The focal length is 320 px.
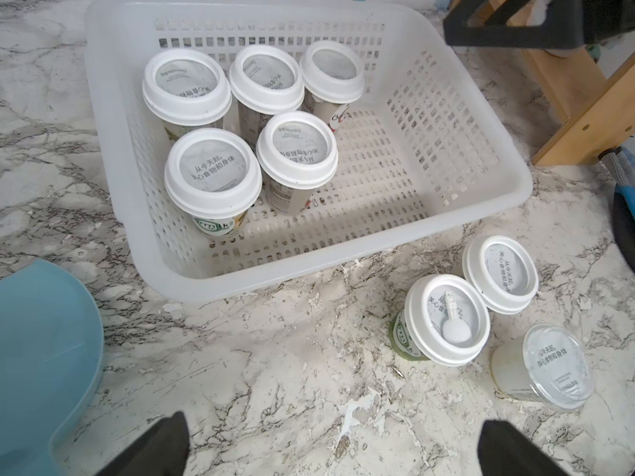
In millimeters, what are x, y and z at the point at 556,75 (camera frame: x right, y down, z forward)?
(364, -230, 480)

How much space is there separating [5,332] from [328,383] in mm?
247

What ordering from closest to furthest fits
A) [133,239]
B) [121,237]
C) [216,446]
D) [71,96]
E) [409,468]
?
[133,239]
[216,446]
[409,468]
[121,237]
[71,96]

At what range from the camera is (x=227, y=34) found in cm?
32.4

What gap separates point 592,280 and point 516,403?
0.717 feet

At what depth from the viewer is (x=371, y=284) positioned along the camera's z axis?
332 mm

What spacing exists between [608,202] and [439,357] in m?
0.468

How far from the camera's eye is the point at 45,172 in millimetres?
306

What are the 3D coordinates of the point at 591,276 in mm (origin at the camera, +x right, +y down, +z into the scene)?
(369, 49, 411)

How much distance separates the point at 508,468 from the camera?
0.248ft

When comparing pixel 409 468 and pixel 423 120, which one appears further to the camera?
pixel 423 120

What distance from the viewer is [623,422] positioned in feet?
1.074

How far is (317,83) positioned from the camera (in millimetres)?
317

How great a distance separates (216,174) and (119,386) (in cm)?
16.7

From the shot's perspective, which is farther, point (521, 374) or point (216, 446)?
point (521, 374)

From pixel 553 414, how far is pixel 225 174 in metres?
0.387

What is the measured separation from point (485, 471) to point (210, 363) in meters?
0.227

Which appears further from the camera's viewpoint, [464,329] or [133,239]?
[464,329]

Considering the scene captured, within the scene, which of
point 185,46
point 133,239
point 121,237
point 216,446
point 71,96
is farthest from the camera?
point 71,96

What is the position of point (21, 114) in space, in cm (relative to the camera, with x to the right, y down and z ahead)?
(-28.2, -11.0, 32.7)

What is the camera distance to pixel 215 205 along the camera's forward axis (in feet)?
0.775

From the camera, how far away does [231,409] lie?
25.4cm

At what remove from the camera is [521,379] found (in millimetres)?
276
